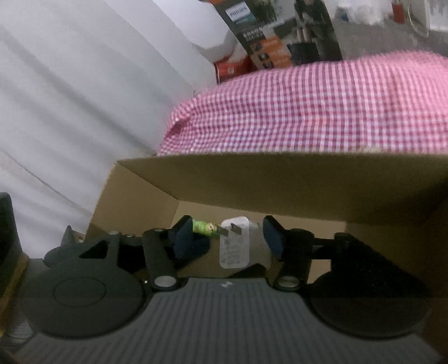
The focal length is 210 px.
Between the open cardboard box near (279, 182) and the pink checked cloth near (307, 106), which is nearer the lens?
open cardboard box
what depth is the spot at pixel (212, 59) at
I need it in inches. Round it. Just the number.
46
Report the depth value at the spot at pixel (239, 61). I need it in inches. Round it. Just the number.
42
